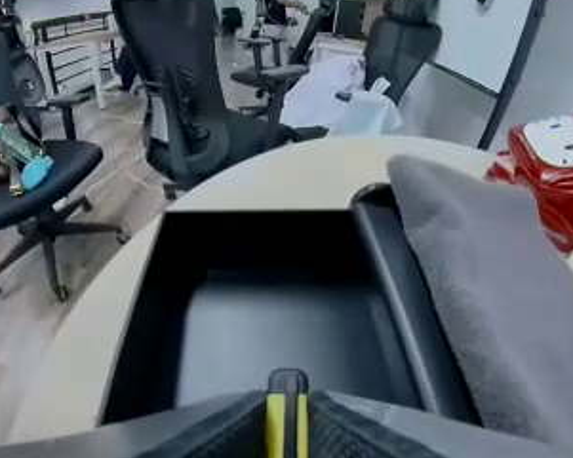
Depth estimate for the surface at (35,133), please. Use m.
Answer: 0.993
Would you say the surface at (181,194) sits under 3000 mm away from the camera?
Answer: Yes.
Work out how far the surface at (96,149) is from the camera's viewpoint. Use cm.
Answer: 96.3
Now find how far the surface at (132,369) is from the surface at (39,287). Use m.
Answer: 1.327
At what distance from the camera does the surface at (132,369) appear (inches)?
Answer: 4.3
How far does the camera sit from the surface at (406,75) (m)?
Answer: 1.180
